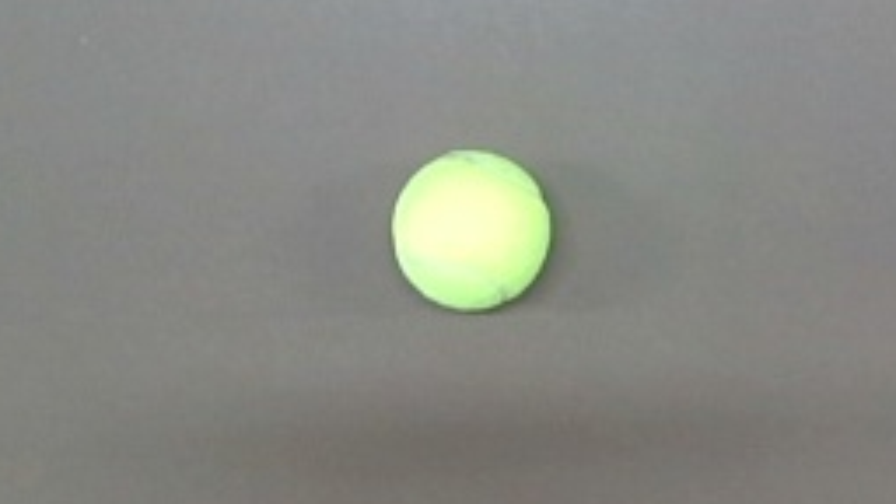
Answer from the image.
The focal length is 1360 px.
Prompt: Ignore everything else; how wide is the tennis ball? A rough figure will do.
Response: 6cm

